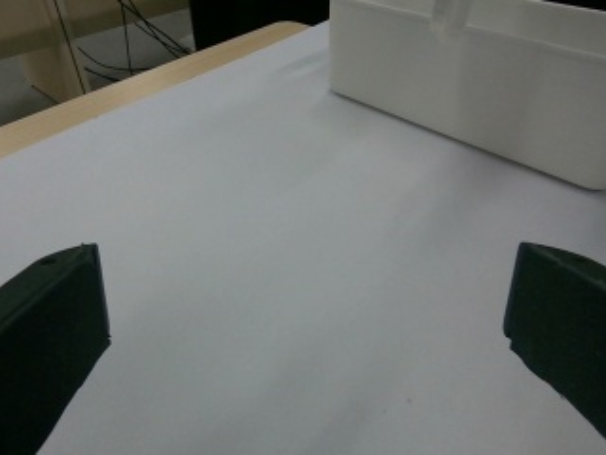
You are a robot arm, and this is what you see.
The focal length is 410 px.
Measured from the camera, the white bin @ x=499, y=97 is 326 millimetres away.
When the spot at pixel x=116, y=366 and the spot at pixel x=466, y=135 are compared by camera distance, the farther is the spot at pixel x=466, y=135.
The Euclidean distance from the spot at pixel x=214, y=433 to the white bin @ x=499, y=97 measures 307 millimetres.
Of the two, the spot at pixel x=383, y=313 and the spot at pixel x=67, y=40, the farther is the spot at pixel x=67, y=40.
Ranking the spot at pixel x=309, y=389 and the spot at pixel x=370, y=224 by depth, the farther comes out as the spot at pixel x=370, y=224.
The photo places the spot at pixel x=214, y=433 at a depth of 181 millimetres.
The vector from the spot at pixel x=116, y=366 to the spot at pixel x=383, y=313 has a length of 146 millimetres.
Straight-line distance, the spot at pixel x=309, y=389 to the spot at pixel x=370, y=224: 129 millimetres.
